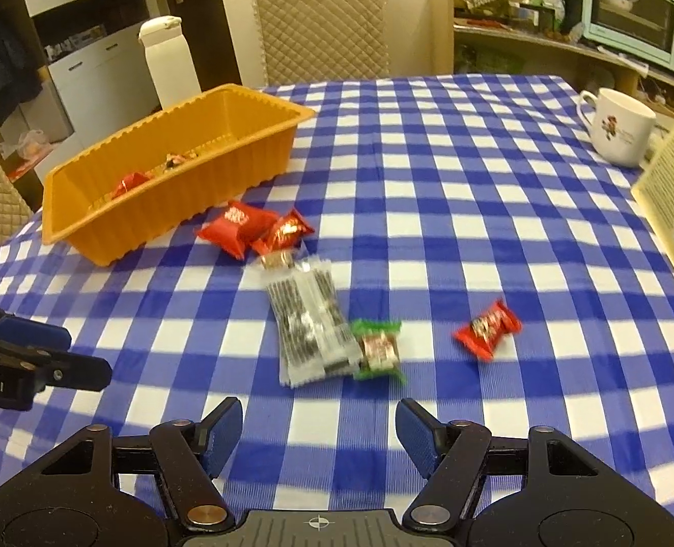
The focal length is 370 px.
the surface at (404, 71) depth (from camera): 1.280 m
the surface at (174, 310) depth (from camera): 0.267 m
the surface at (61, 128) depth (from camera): 1.724 m
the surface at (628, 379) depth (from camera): 0.192 m
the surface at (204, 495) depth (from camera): 0.057 m
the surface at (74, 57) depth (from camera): 1.642 m
